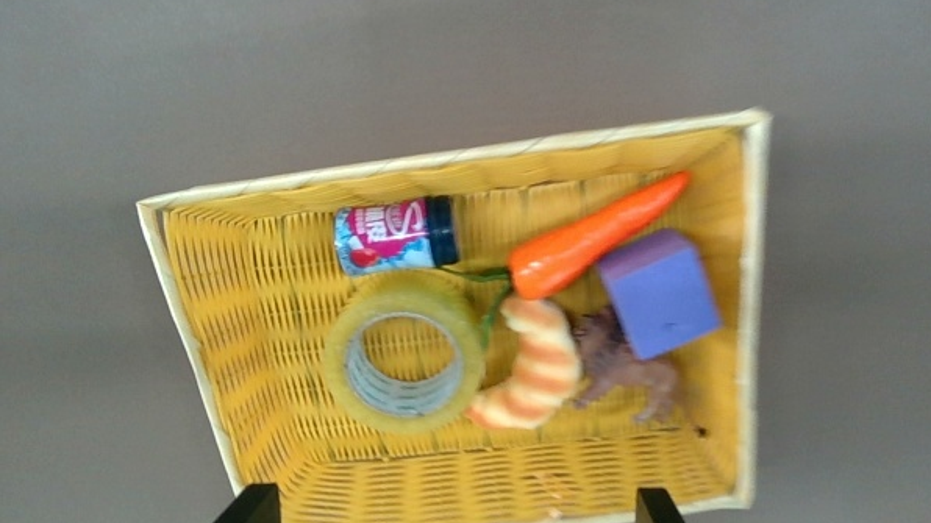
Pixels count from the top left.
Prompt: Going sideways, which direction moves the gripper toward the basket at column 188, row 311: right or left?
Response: left

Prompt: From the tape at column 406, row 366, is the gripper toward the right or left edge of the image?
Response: right

